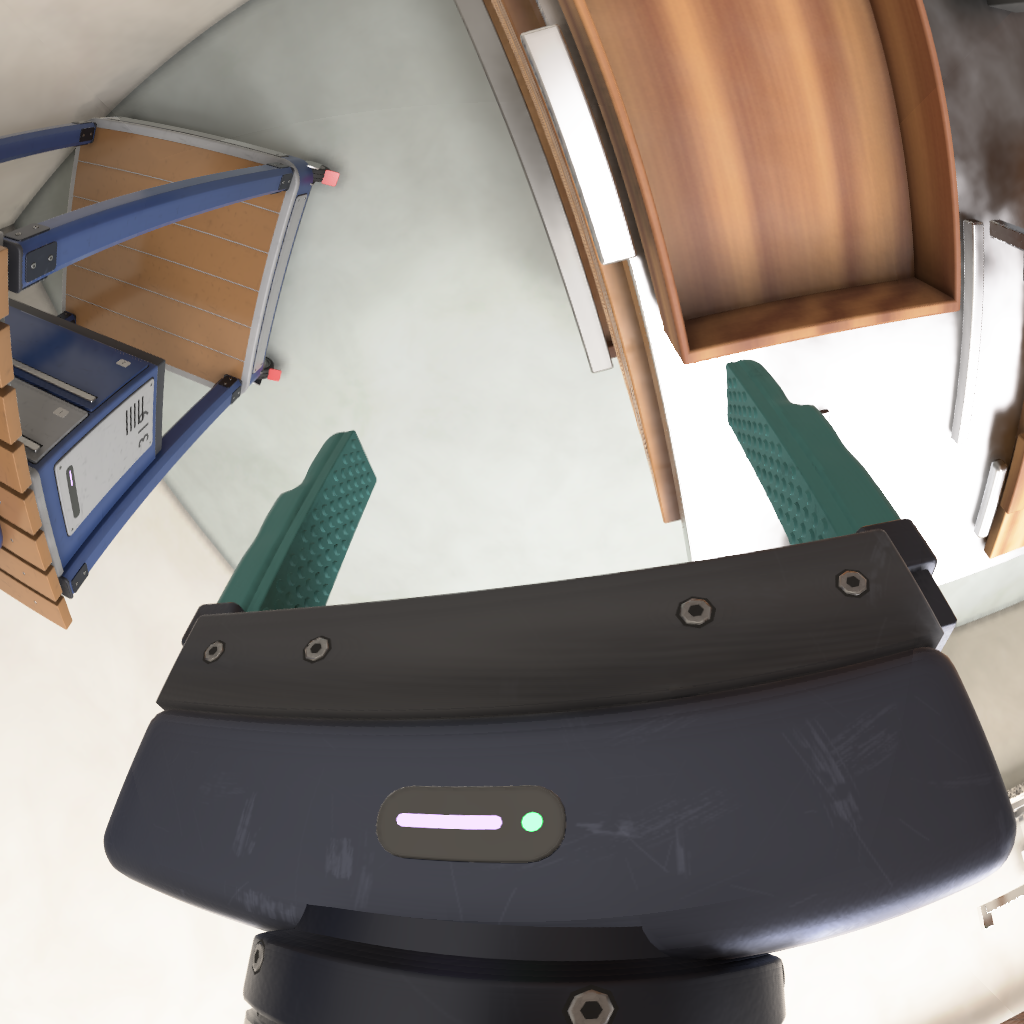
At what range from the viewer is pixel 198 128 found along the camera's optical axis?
31.56 inches

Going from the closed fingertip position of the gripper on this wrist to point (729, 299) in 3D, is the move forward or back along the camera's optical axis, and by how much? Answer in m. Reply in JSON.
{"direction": "forward", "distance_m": 0.115}

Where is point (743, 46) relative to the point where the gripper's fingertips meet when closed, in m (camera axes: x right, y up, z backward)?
(0.110, 0.211, -0.022)

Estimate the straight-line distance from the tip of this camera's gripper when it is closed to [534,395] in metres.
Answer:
1.104

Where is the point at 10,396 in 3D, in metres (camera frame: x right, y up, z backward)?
(-0.483, 0.111, -0.328)

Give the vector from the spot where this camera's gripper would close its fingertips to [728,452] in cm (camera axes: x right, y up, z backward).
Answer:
(14.6, 1.6, -19.9)

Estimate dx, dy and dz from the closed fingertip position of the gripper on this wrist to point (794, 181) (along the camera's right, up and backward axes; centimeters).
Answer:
(14.6, 15.4, -6.6)

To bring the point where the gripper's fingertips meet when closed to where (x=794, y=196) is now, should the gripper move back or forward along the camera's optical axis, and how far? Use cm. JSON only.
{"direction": "forward", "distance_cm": 7.1}

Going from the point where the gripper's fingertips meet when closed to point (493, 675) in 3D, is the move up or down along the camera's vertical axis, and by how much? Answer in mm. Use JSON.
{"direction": "down", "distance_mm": 45}

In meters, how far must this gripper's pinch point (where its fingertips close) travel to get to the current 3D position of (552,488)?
1.249

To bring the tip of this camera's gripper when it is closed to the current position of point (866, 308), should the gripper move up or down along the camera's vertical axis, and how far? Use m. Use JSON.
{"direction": "up", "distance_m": 0.084}

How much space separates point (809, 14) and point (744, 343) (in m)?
0.199

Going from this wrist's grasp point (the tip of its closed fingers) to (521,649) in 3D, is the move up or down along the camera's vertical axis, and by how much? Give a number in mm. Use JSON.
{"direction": "down", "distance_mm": 43}

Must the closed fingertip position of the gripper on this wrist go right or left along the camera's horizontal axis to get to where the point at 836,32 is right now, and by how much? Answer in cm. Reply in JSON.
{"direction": "right", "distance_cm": 16.5}

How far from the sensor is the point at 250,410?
50.48 inches

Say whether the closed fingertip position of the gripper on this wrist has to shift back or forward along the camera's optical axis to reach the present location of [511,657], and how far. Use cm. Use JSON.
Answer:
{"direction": "back", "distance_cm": 9.0}

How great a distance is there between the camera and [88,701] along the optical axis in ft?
3.281

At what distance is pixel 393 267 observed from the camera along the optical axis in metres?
1.038

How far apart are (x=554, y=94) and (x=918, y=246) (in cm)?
23.1
